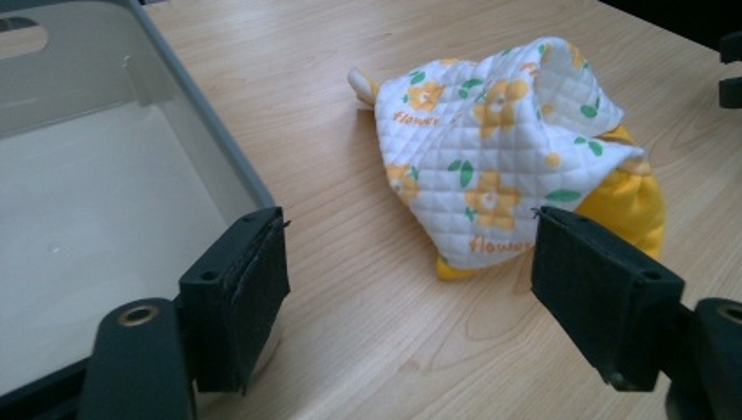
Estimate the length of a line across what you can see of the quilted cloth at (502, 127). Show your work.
Actual size ≈ 13.4 cm
Opposite edges: (391, 186), (595, 79)
Apparent size = √((595 − 391)² + (186 − 79)²) = 230 px
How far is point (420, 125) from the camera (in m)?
0.233
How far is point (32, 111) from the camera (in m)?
0.268
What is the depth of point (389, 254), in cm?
23.3
